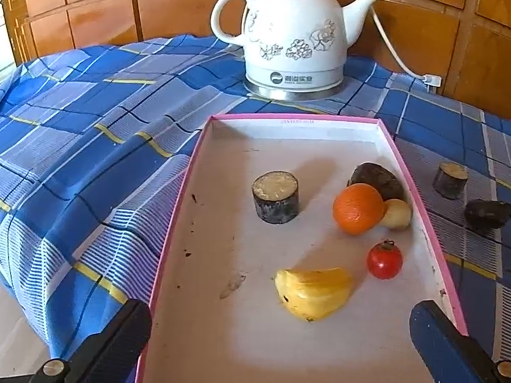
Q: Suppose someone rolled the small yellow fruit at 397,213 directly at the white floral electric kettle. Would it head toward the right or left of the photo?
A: left
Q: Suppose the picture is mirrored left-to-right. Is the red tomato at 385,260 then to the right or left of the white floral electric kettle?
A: left
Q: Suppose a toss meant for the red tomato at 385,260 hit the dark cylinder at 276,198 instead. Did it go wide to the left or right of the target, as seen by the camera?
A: left
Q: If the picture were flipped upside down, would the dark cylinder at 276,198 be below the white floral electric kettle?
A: no
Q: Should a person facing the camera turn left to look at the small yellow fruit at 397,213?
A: yes
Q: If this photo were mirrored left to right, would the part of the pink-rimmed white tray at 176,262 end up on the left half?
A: no
